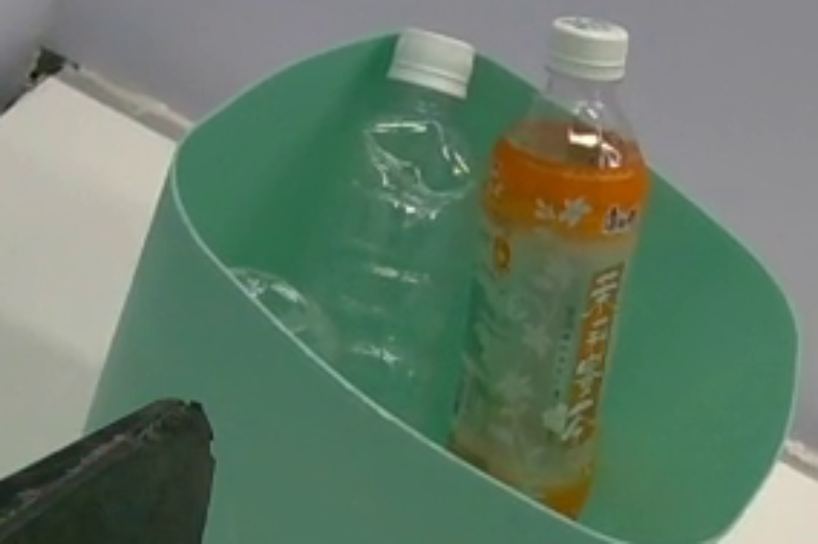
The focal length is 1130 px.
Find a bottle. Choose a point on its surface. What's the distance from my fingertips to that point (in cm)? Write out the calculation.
Where the fingertips would meet: pixel (522, 418), depth ~ 14.9 cm
Bottle: pixel (568, 171), depth ~ 41.0 cm
Forward = object depth - fingertip depth = 41.0 - 14.9 = 26.1 cm
Right of the fingertips ~ 0.7 cm
Down from the fingertips ~ -6.1 cm
Distance = sqrt(forward**2 + right**2 + down**2) = sqrt(26.1**2 + 0.7**2 + (-6.1)**2) = 26.8 cm
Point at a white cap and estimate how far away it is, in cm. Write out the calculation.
Pixel: (427, 61)
Opposite edges: (397, 51), (471, 72)
Size in pixels = sqrt((471 - 397)**2 + (72 - 51)**2) = 77 px
Actual size ~ 2.9 cm
Distance = focal length * actual size / size in pixels = 1130 * 2.9 / 77 = 42.6 cm
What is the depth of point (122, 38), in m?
0.753
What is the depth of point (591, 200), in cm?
41.3
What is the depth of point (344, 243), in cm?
42.7
